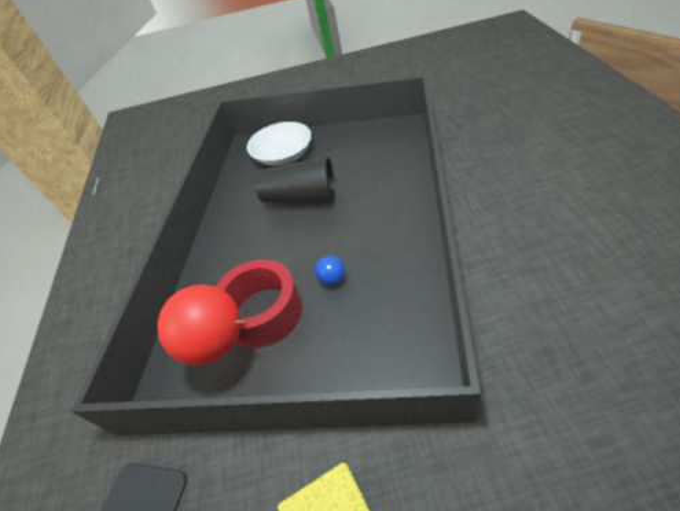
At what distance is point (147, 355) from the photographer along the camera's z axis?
54.2 centimetres

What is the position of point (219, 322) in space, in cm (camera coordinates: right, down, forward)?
(-12.1, 6.7, 42.7)

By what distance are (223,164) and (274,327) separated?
1.384 ft

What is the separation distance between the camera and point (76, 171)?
2.131 m

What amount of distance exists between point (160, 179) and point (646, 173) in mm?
834

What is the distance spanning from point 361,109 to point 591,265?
504mm

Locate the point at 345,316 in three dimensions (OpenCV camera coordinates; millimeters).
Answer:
(8, 78, 528)

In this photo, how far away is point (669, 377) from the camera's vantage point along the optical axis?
15.96 inches

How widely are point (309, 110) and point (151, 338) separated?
505mm

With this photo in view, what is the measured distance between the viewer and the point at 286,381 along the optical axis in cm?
48.5

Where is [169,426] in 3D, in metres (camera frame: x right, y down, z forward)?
(-0.181, 0.183, 0.457)

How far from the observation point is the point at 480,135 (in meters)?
0.729

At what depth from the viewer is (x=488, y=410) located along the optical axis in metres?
0.422

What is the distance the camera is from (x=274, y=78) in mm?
1014

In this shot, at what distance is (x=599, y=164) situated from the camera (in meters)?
0.626

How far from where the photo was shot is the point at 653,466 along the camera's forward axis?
0.360 m
